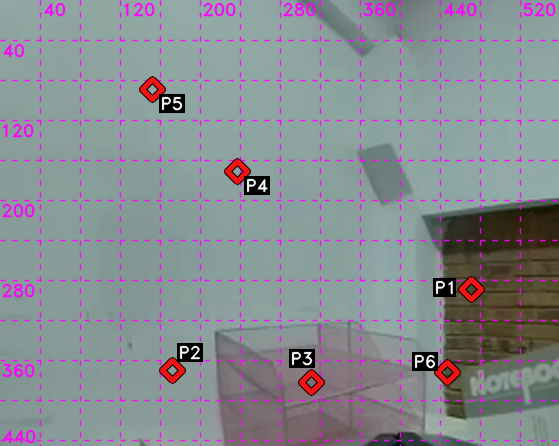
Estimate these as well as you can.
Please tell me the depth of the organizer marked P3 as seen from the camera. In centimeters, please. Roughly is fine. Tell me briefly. That's 61 centimeters.
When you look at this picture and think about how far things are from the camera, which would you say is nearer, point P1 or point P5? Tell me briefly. Point P5 sits closer.
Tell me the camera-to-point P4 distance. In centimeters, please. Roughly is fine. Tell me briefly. 77 centimeters.
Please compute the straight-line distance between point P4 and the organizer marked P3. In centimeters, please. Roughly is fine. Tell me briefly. approx 53 centimeters
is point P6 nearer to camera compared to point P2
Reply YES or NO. NO
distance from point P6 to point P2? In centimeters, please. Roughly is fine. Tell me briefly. Just about 98 centimeters.
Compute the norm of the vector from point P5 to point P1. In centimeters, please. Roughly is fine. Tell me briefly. 115 centimeters or so.
